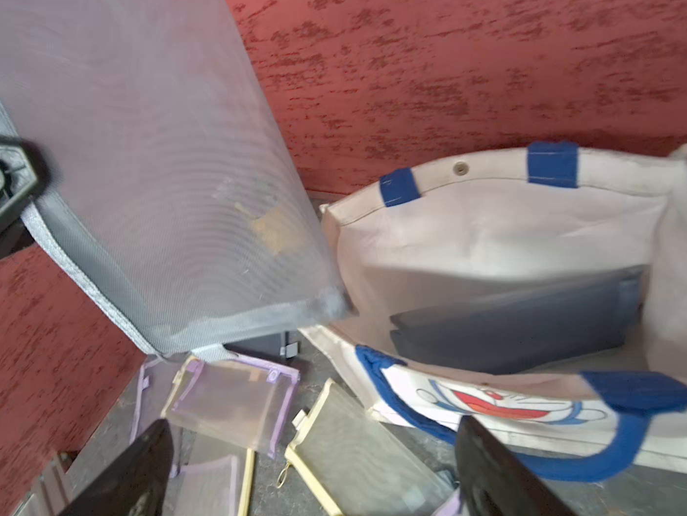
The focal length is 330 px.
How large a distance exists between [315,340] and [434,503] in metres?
0.234

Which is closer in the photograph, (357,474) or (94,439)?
(357,474)

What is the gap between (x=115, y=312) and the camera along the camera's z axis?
14.8 centimetres

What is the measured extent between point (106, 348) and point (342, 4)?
29.97 inches

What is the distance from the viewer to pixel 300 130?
642 millimetres

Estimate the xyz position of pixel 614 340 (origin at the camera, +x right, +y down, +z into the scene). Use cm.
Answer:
(27.6, 7.9, 37.6)

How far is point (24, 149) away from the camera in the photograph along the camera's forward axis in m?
0.112

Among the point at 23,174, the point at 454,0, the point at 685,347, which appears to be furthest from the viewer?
the point at 454,0

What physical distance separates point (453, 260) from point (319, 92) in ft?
1.084

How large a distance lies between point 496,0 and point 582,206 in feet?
0.666

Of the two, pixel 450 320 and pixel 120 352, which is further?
pixel 120 352

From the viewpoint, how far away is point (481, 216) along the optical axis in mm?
384

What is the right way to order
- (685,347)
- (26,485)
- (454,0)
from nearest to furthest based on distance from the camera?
(685,347)
(454,0)
(26,485)

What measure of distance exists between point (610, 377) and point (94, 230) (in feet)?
0.930

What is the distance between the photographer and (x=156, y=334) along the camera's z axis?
156mm

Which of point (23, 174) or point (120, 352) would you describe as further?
point (120, 352)

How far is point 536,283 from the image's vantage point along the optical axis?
0.403 metres

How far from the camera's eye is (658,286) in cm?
29.6

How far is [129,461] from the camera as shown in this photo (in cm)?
7.2

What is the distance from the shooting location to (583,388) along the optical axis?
0.209m

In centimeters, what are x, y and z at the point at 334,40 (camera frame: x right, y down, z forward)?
(-1.5, -27.8, 44.9)

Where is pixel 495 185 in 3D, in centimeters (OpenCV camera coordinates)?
(14.9, -6.8, 34.9)

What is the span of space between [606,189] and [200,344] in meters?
0.321
